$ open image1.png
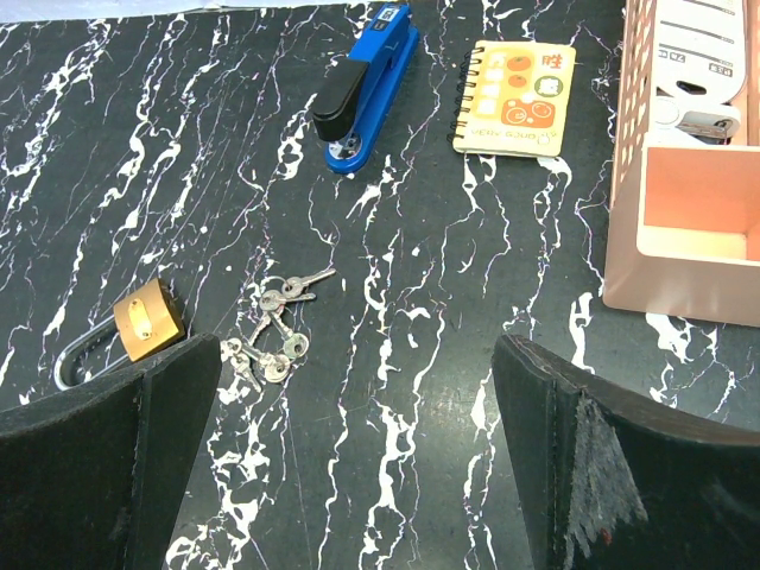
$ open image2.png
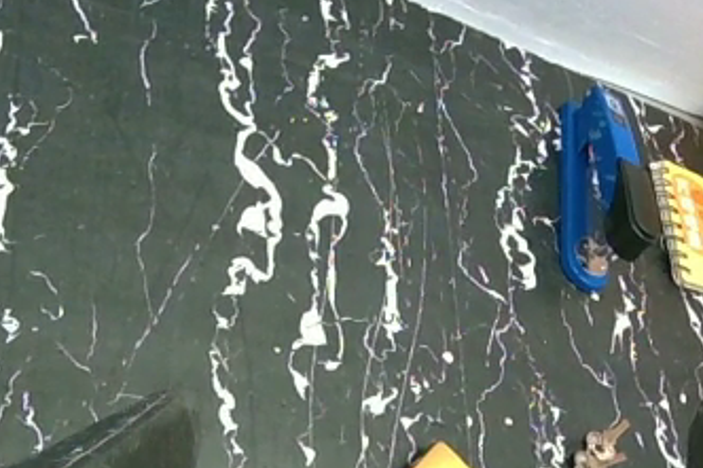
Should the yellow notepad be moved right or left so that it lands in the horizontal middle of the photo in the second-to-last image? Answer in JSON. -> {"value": "left"}
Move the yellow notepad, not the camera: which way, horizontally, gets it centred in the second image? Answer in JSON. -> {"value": "left"}
